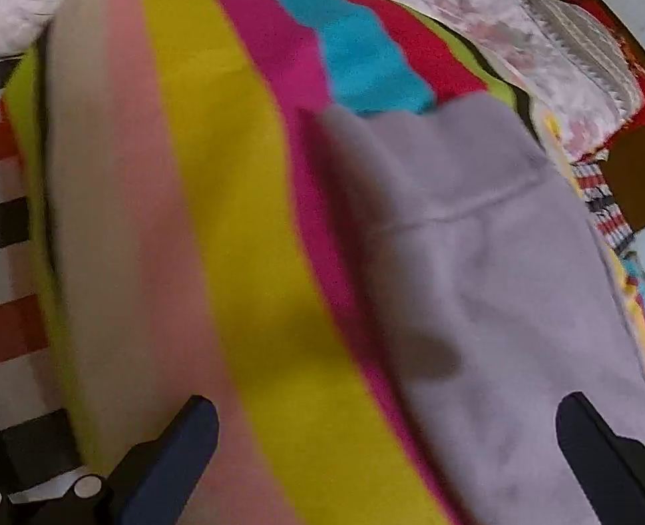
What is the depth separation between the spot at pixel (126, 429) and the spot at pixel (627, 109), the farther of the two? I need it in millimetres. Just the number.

754

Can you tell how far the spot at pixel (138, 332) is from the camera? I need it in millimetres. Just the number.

120

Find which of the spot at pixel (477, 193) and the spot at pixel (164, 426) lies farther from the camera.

spot at pixel (477, 193)

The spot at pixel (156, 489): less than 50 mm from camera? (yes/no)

no

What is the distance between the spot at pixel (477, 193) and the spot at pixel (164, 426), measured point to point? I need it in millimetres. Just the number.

164

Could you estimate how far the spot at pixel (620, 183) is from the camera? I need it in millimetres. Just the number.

1204

